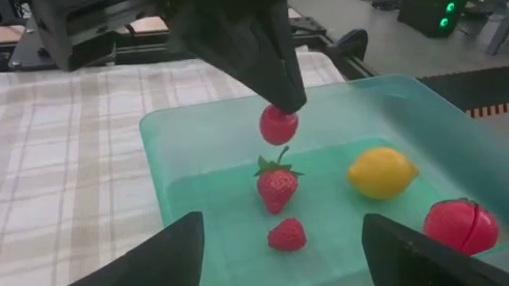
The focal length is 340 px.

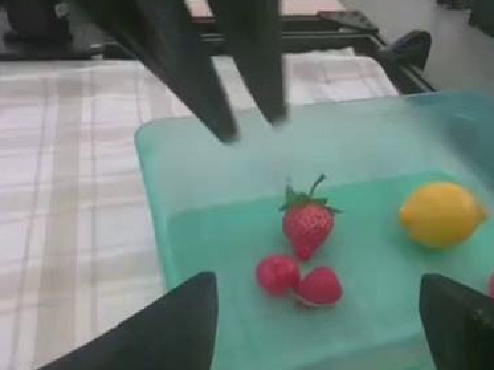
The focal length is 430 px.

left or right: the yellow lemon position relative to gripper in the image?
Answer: Right
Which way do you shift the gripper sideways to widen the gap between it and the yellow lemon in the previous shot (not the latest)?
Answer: Left
